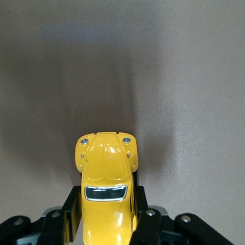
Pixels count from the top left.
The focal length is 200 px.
pixel (156, 96) depth (from camera): 15.2 centimetres
farther from viewpoint the car at pixel (106, 193) vs pixel (152, 170): Pixel (152, 170)
pixel (134, 162) distance to camera: 14.1 centimetres
